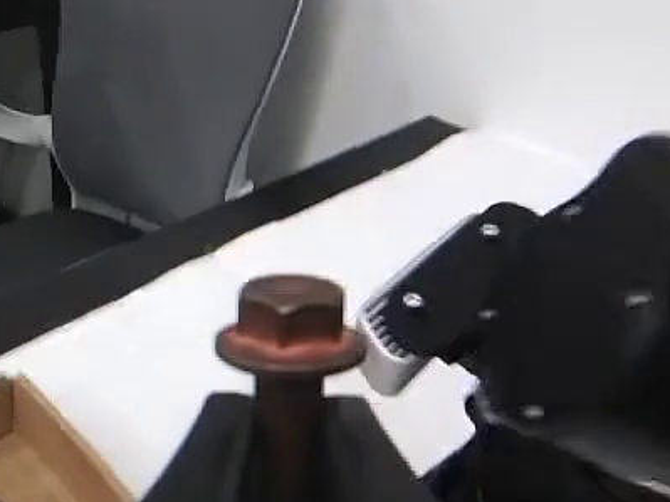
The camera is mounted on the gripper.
In the real scene, point (x=311, y=62) and point (x=649, y=326) are separated by 36.6 in, point to point.
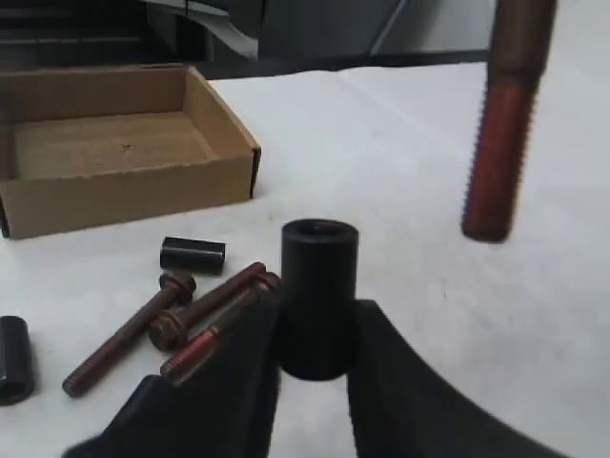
In the real scene, the reddish bolt at (x=505, y=124) and the cardboard box at (x=124, y=196) are separated by 9.6 in, point to point.
